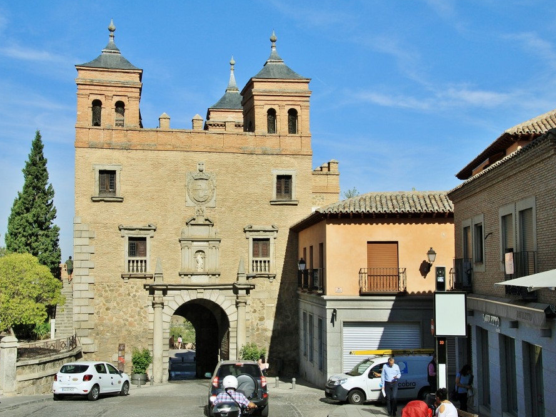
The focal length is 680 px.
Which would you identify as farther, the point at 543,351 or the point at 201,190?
the point at 201,190

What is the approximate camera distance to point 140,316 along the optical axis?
32.0 meters

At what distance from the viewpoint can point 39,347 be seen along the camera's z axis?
2932 cm

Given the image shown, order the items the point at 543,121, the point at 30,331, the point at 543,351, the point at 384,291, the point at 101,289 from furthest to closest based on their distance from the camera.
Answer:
1. the point at 30,331
2. the point at 101,289
3. the point at 384,291
4. the point at 543,121
5. the point at 543,351

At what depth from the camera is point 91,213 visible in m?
32.0

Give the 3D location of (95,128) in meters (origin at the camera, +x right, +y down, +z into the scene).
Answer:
(-8.69, -3.81, 32.42)

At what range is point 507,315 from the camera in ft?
52.8

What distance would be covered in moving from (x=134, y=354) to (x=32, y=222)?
13079 mm

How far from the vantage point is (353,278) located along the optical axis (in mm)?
26471

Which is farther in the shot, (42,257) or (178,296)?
(42,257)

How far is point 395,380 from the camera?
63.9 feet

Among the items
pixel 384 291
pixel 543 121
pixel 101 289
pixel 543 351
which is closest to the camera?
pixel 543 351

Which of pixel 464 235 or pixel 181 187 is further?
pixel 181 187

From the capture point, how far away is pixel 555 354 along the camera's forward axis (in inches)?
524

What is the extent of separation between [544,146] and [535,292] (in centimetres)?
317

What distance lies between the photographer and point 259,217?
3364cm

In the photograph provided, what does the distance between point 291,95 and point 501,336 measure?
1987cm

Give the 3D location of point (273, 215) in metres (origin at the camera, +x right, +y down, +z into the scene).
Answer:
(-0.22, 0.34, 33.82)

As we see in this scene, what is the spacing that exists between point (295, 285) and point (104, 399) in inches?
475

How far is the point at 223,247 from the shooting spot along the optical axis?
33.2 metres

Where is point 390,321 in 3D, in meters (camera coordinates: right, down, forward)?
(4.23, 4.26, 25.86)

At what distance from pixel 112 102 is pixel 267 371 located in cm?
1492

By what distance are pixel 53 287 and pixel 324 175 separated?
15.5 metres
